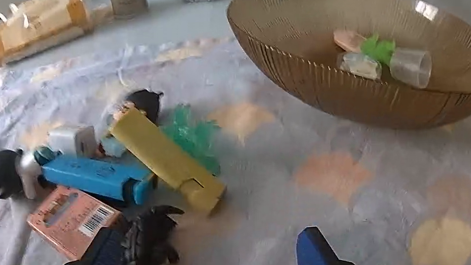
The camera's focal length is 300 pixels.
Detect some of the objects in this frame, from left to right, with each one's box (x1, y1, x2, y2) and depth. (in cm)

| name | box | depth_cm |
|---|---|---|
| white small box | [48, 125, 98, 158] | 21.3 |
| yellow pez dispenser | [110, 108, 225, 214] | 17.8 |
| green plastic toy | [160, 104, 220, 176] | 17.9 |
| green plastic toy | [361, 34, 396, 66] | 26.2 |
| clear plastic cup | [389, 48, 432, 89] | 22.9 |

